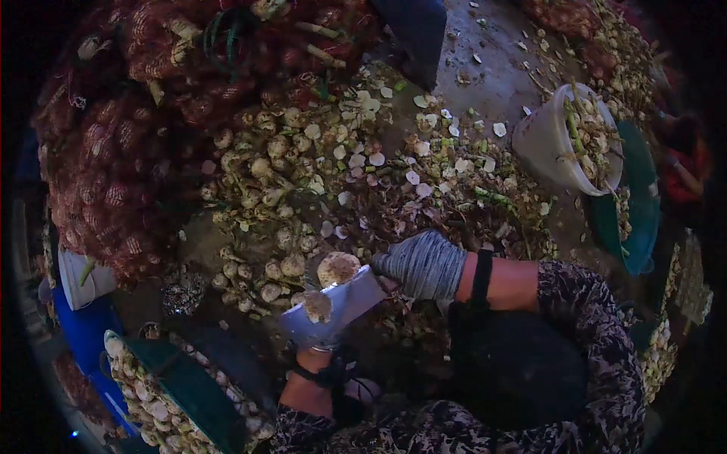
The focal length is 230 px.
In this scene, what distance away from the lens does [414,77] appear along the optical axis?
0.515m

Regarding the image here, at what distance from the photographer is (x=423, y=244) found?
0.295 meters

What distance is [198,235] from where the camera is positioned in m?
0.619

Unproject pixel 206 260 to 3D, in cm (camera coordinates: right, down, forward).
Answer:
(-51.5, 9.4, 62.4)

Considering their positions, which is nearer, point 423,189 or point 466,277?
point 466,277

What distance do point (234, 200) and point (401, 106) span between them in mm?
487

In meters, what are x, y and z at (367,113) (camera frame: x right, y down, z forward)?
(0.007, -0.300, 0.541)

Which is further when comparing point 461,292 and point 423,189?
point 423,189

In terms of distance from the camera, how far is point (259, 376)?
0.680 metres

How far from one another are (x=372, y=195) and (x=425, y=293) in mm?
324

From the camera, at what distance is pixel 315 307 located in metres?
0.255

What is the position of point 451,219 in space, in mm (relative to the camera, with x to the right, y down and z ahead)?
(201, -27, 517)

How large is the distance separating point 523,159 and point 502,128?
11.8 cm

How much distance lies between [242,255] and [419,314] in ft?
1.694

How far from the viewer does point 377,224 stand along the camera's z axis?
0.537 meters

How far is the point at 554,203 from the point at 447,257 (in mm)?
549

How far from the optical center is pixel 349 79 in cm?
51.8

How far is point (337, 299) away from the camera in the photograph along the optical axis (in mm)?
276

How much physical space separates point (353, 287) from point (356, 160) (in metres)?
0.364

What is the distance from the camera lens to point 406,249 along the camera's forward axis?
0.294 metres
